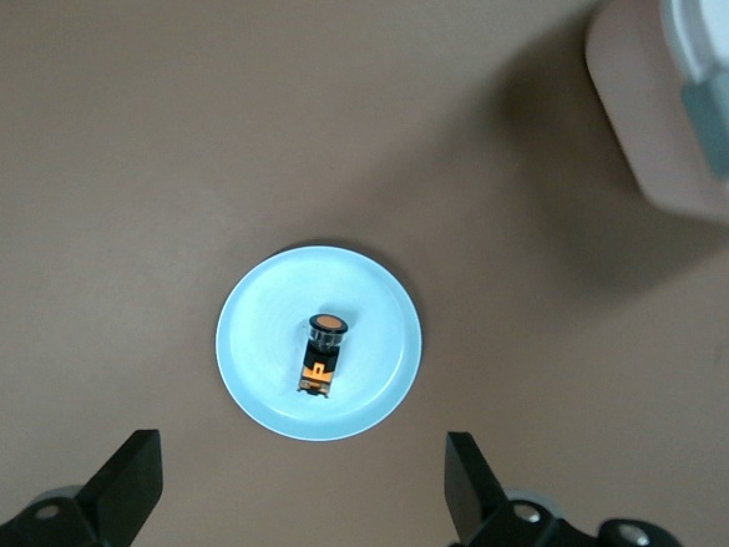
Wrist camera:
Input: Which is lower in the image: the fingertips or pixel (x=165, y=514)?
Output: Pixel (x=165, y=514)
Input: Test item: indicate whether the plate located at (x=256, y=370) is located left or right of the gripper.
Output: Left
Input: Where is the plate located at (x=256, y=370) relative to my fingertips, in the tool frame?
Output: Left by 0.06 meters / down by 0.05 meters / forward by 0.29 meters
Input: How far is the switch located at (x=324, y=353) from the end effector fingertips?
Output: Approximately 0.26 meters
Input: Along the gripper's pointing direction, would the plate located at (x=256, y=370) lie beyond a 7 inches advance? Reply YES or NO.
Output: YES
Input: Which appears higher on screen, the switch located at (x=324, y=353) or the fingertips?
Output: The switch located at (x=324, y=353)
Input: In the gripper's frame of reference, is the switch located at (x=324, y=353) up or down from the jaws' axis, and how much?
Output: Down by 0.03 meters
